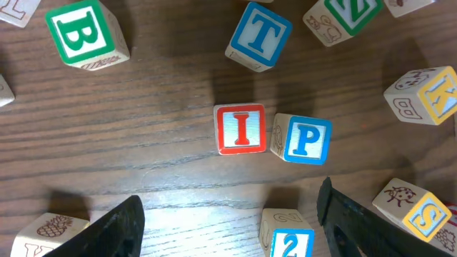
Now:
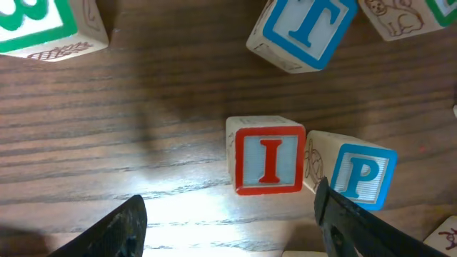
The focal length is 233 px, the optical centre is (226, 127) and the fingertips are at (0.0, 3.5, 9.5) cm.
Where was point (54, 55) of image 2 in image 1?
[96, 65]
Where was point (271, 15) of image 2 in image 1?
[236, 33]
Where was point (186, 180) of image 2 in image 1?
[186, 153]
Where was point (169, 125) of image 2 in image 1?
[173, 112]
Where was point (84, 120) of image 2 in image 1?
[113, 110]
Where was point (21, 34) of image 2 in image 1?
[81, 52]
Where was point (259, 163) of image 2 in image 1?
[234, 131]
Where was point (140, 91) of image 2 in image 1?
[151, 88]
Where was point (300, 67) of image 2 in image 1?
[260, 66]
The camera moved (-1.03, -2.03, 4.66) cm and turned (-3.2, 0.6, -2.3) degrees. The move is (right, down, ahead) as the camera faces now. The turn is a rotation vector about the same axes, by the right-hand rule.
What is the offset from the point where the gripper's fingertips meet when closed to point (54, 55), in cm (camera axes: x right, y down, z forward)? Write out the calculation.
Same point in image 1: (96, 65)
Lens distortion: small
With the camera's turn undone = (96, 65) rotated by (3.2, -0.6, 2.3) degrees = (93, 45)
Parallax in x = 93 − 54 = 39 px
Pixels from centre = 93 − 226 = -133 px
Depth = (focal length × move right − pixels from centre × move ahead) ÷ parallax = (233 × (-1.03) − (-133) × 4.66) ÷ 39 = (-239.99 − (-619.78)) ÷ 39 = 379.79 ÷ 39 = 9.7 cm
Right of the camera = (x − centre x) × depth ÷ focal length = (54 − 226) × 9.7 ÷ 233 = -7.2 cm
Down from the camera = (y − centre y) × depth ÷ focal length = (55 − 127) × 9.7 ÷ 233 = -3.0 cm
From the fingertips = (right, down, depth) − fingertips = (-7.2, -3.0, 9.7) − (0.0, 3.5, 9.5) = (-7.2, -6.5, 0.2) cm
Between the fingers? no
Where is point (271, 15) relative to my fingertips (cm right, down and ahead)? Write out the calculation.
Same point in image 1: (236, 33)
Lens distortion: small
With the camera's turn undone = (236, 33) rotated by (3.2, -0.6, 2.3) degrees = (238, 18)
Parallax in x = 238 − 271 = -33 px
Pixels from centre = 238 − 226 = 12 px
Depth = (focal length × move right − pixels from centre × move ahead) ÷ parallax = (233 × (-1.03) − 12 × 4.66) ÷ (-33) = (-239.99 − 55.92) ÷ (-33) = -295.91 ÷ (-33) = 9.0 cm
Right of the camera = (x − centre x) × depth ÷ focal length = (271 − 226) × 9.0 ÷ 233 = 1.7 cm
Down from the camera = (y − centre y) × depth ÷ focal length = (15 − 127) × 9.0 ÷ 233 = -4.3 cm
From the fingertips = (right, down, depth) − fingertips = (1.7, -4.3, 9.0) − (0.0, 3.5, 9.5) = (1.7, -7.8, -0.5) cm
Between the fingers? no
